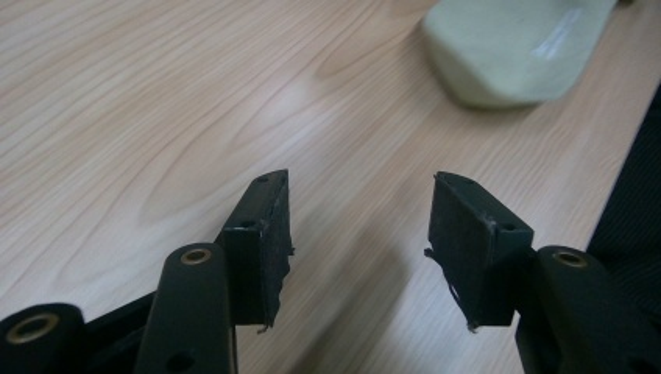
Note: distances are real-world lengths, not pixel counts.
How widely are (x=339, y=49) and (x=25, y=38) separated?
0.13m

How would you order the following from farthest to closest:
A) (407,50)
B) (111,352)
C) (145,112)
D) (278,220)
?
(407,50), (145,112), (278,220), (111,352)

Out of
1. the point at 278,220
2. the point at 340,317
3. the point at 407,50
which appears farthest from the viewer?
the point at 407,50

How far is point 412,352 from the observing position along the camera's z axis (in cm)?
10.5

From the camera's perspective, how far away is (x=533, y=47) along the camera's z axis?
172 mm

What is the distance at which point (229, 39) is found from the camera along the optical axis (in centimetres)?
15.1

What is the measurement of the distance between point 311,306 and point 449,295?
47mm

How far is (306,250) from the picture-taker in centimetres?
11.4

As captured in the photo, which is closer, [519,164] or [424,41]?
[519,164]

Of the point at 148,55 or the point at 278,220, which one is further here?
the point at 148,55

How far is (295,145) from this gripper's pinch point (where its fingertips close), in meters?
0.04

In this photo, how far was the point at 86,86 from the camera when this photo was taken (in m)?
0.13

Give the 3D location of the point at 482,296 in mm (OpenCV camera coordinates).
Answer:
(33, 24, 74)

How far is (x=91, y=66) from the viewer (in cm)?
13.5

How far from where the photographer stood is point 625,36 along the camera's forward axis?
188 millimetres

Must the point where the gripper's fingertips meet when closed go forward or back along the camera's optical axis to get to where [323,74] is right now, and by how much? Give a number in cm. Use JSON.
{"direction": "forward", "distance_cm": 3.5}

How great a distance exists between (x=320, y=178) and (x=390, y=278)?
0.04m

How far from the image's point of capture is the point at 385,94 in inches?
5.84

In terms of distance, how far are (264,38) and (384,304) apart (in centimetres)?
12.4

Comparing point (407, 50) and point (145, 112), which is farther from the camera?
point (407, 50)

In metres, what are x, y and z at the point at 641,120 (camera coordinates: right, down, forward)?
(0.149, -0.032, 0.161)

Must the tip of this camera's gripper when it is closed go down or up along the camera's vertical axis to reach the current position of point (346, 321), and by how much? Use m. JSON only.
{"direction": "down", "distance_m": 0.035}

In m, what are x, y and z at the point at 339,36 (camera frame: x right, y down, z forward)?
(0.004, -0.072, 0.160)

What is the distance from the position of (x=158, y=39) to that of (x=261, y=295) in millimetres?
128

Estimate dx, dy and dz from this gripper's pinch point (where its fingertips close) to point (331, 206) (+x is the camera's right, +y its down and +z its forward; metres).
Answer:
(-0.009, -0.001, 0.009)

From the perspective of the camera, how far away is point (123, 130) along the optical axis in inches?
4.91

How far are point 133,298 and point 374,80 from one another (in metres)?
0.12
